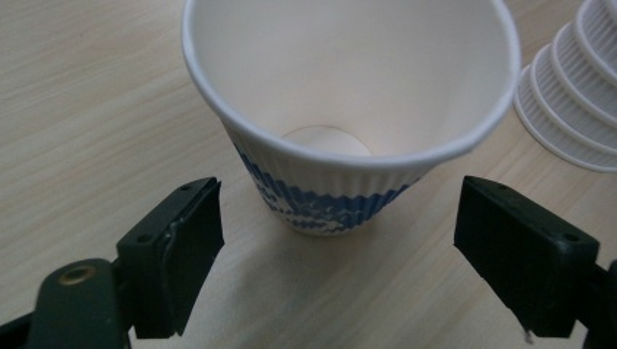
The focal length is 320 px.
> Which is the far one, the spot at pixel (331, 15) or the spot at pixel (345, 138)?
the spot at pixel (345, 138)
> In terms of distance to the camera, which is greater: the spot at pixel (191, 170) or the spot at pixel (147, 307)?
the spot at pixel (191, 170)
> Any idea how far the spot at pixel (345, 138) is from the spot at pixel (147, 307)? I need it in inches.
roughly 4.4 inches
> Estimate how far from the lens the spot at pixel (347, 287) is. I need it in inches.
roughly 5.4 inches
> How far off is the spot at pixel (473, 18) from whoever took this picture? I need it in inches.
roughly 3.4 inches
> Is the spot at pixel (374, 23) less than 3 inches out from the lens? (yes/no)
no
